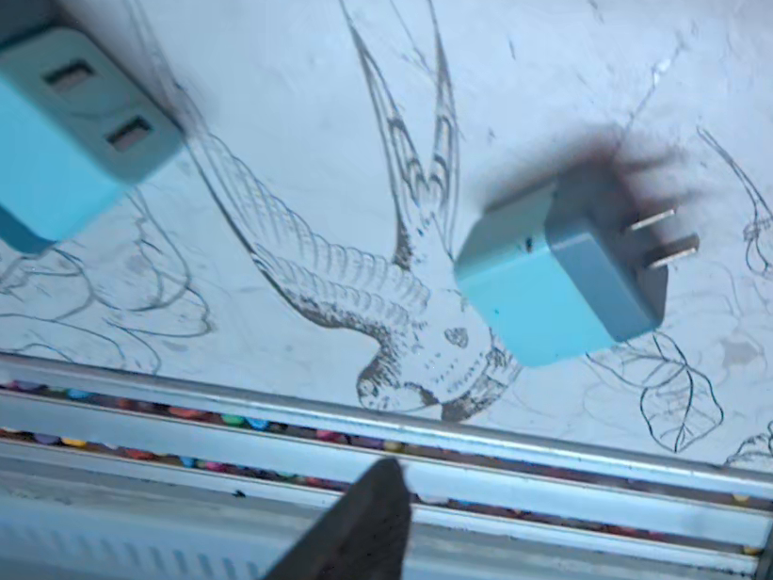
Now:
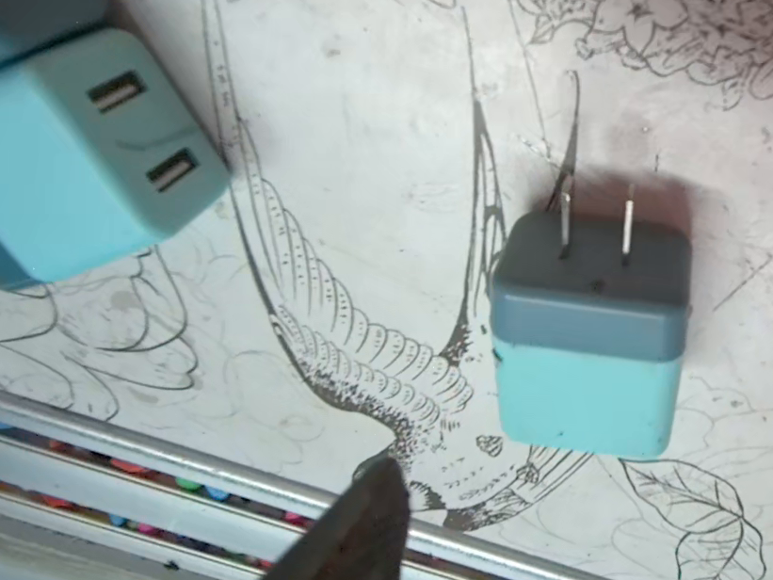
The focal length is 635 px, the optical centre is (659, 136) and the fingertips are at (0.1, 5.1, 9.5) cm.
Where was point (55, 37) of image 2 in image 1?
[9, 37]
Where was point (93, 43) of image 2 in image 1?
[43, 39]
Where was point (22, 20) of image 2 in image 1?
out of view
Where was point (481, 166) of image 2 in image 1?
[373, 85]
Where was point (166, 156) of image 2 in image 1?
[121, 123]
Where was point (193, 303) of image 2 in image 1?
[188, 255]
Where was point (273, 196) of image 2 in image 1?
[222, 147]
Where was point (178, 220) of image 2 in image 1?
[140, 172]
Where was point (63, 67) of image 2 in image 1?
[19, 59]
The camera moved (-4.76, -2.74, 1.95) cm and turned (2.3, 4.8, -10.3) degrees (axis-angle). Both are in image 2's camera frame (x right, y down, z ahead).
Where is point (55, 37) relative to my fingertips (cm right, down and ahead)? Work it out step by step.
Same point in image 1: (9, 37)
Lens distortion: small
Without the rotation = (9, 37) rotated by (-2.3, -4.8, 10.3) degrees = (-73, -74)
Parallax in x = -73 - 55 = -128 px
Pixels from centre = -73 - 659 = -732 px
Depth = (focal length · move right - pixels from centre · move ahead) / parallax = (635 · (-4.76) - (-732) · 1.95) / (-128) = (-3022.6 - (-1427.4)) / (-128) = -1595.2 / (-128) = 12.5 cm
Right of the camera = (x - centre x) · depth / focal length = (55 - 659) · 12.5 / 635 = -11.9 cm
Down from the camera = (y - centre y) · depth / focal length = (37 - 136) · 12.5 / 635 = -1.9 cm
From the fingertips = (right, down, depth) - fingertips = (-11.9, -1.9, 12.5) - (0.1, 5.1, 9.5) = (-12.0, -7.0, 3.0) cm
Between the fingers? no
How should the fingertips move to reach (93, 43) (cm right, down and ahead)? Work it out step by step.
Same point in image 1: (43, 39)
Lens distortion: small
Without the rotation = (43, 39) rotated by (-2.3, -4.8, 10.3) degrees = (-34, -65)
Parallax in x = -34 - 93 = -127 px
Pixels from centre = -34 - 659 = -693 px
Depth = (focal length · move right - pixels from centre · move ahead) / parallax = (635 · (-4.76) - (-693) · 1.95) / (-127) = (-3022.6 - (-1351.35)) / (-127) = -1671.25 / (-127) = 13.2 cm
Right of the camera = (x - centre x) · depth / focal length = (93 - 659) · 13.2 / 635 = -11.8 cm
Down from the camera = (y - centre y) · depth / focal length = (43 - 136) · 13.2 / 635 = -1.9 cm
From the fingertips = (right, down, depth) - fingertips = (-11.8, -1.9, 13.2) - (0.1, 5.1, 9.5) = (-11.9, -7.0, 3.7) cm
Between the fingers? no
